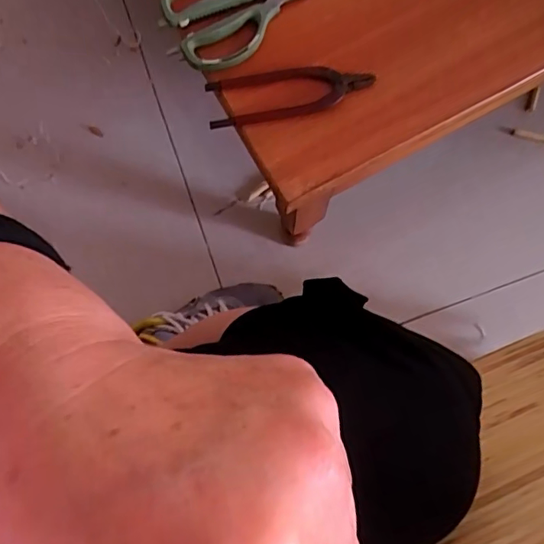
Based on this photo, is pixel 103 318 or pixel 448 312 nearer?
pixel 103 318

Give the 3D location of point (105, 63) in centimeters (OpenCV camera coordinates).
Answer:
(-25.3, -31.8, 78.8)

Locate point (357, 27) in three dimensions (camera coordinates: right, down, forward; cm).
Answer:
(8.2, -23.6, 50.0)

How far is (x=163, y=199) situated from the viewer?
0.72 m

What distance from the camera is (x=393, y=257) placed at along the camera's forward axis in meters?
0.69

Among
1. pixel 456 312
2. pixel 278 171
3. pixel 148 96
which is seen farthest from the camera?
pixel 148 96

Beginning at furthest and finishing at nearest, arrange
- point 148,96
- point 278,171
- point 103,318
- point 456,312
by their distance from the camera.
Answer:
point 148,96 > point 456,312 > point 278,171 > point 103,318

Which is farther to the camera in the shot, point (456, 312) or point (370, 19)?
point (456, 312)

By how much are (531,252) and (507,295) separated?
0.07m

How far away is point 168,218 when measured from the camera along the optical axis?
728 millimetres

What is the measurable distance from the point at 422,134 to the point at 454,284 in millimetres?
269

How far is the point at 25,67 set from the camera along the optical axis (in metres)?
0.78

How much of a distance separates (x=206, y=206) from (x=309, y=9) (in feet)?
0.98

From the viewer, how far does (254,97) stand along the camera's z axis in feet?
1.57

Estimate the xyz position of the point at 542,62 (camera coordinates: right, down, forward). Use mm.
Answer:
(254, -197, 488)

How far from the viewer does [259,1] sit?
1.659 ft

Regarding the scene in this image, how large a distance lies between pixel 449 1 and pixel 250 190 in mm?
331

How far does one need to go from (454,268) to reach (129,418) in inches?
24.92

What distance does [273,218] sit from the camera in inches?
27.86

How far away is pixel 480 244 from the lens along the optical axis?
2.275ft

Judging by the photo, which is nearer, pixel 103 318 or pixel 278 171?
pixel 103 318

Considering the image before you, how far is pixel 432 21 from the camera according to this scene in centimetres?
50.2

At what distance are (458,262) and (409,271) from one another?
66mm
